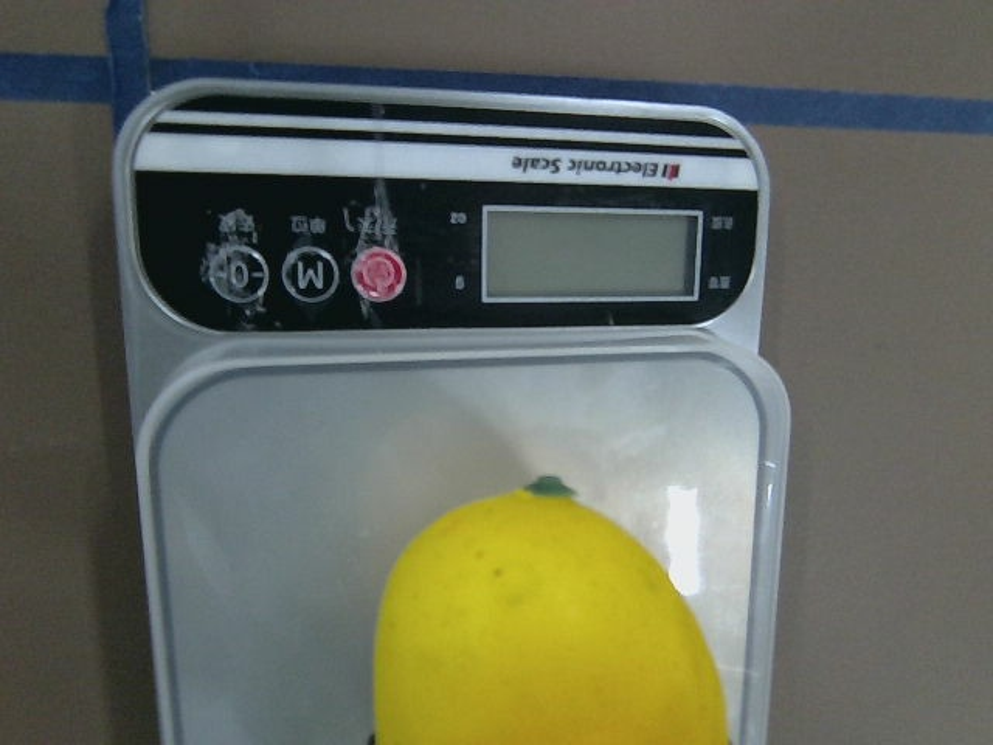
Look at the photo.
Prompt: Quick one: is the blank display under 1 centimeter wide?
Response: No

Prompt: How long is the blank display at its longest point?
Response: 5.6 centimeters end to end.

Prompt: i need the depth for the blank display
Response: It's 17.8 centimeters away.

